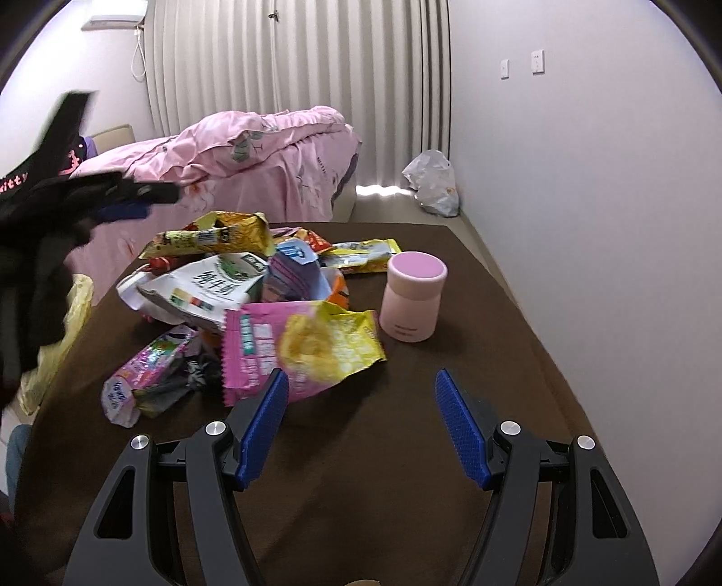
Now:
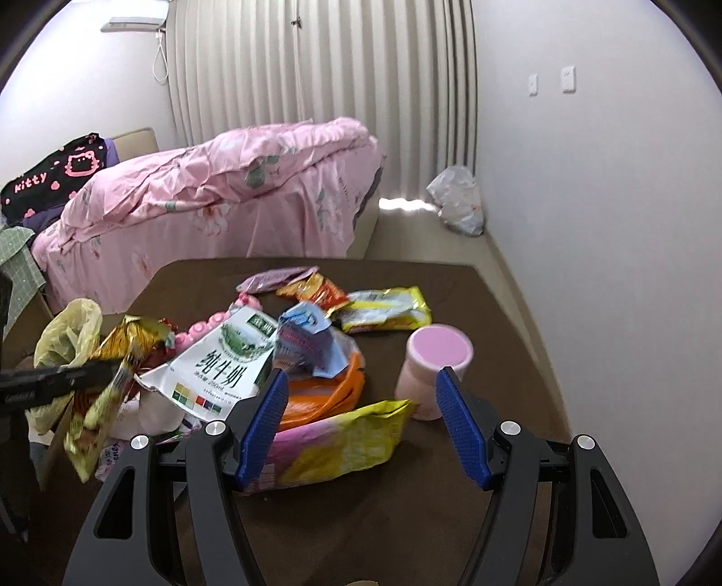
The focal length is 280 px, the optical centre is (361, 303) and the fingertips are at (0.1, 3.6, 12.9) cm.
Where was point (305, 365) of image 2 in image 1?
[293, 297]
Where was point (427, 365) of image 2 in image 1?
[405, 276]
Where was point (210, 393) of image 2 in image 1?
[205, 295]
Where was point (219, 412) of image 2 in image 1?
[211, 310]
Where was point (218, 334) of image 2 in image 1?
[214, 260]
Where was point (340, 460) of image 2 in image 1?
[337, 360]
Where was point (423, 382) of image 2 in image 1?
[402, 296]
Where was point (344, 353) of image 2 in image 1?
[330, 284]
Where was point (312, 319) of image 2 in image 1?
[301, 253]
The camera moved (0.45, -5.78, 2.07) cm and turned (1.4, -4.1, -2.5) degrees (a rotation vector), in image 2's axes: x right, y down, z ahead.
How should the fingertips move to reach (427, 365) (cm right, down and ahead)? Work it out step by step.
Same point in image 1: (405, 276)
Lens distortion: small
Corrected for the turn = (405, 276) rotated by (-1.4, 4.1, 2.5) degrees = (427, 285)
Parallax in y = 285 − 365 = -80 px
Pixels from centre = 285 − 303 = -18 px
Depth = (focal length × move down − pixels from centre × move ahead) / parallax = (280 × (-5.78) − (-18) × 2.07) / (-80) = (-1618.4 − (-37.26)) / (-80) = -1581.14 / (-80) = 19.8 cm
Right of the camera ≈ 4.8 cm
Down from the camera ≈ 4.6 cm
From the fingertips = (right, down, depth) − fingertips = (4.8, 4.6, 19.8) − (0.1, 3.6, 12.9) = (4.7, 1.0, 6.9) cm
Is that point where the fingertips would close? no
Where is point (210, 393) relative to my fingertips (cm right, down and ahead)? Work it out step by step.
Same point in image 1: (205, 295)
Lens distortion: too large to triangulate
Depth by eye ≈ 14.1 cm
Right of the camera ≈ -8.9 cm
Down from the camera ≈ 5.3 cm
From the fingertips = (right, down, depth) − fingertips = (-8.9, 5.3, 14.1) − (0.1, 3.6, 12.9) = (-9.0, 1.7, 1.2) cm
Is that point where the fingertips would close? no
